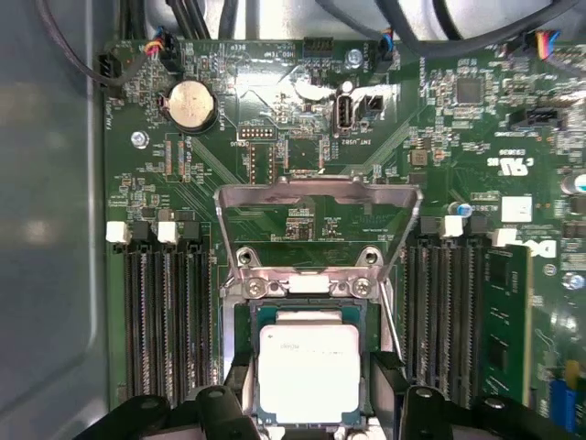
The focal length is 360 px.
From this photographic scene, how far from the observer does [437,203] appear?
0.16 meters

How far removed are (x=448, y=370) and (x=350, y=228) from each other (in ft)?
0.26

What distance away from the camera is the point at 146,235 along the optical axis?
147mm

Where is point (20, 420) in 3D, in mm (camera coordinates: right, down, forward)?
(-87, 63, 116)

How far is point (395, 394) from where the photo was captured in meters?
0.11

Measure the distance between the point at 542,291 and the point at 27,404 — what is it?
21.1 cm

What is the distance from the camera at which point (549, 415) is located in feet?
0.55

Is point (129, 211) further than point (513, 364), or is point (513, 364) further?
point (129, 211)

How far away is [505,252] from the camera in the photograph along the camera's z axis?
145mm

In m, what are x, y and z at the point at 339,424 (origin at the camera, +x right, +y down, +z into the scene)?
(0.021, 0.089, 0.161)

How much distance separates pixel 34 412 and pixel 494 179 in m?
0.20

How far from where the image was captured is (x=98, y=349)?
0.16 meters

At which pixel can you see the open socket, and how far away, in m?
(302,285), 0.159 m

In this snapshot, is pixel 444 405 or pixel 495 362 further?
pixel 495 362

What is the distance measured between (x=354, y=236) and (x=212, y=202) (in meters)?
0.07

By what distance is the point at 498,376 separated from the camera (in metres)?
0.15

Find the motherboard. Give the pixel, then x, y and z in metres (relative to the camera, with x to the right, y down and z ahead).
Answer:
[302, 120], at (0.005, -0.047, 0.163)

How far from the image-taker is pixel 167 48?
145 millimetres

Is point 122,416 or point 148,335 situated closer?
point 122,416
